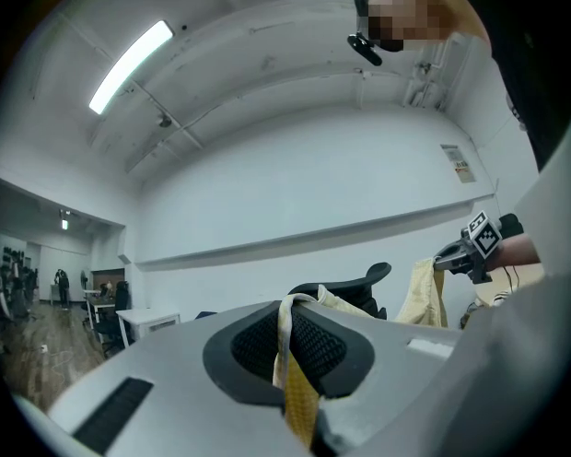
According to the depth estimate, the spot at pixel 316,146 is 1.33 m from the camera.
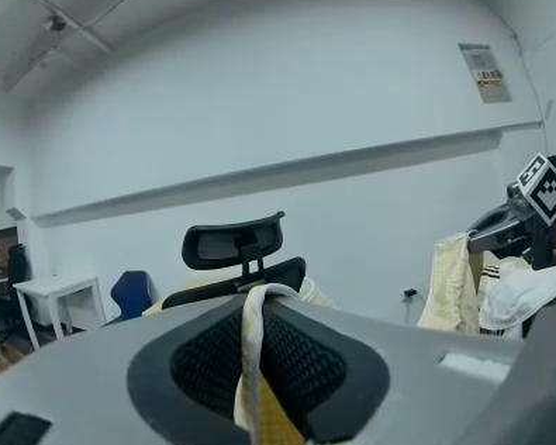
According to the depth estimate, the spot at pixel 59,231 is 1.78 m from the camera.
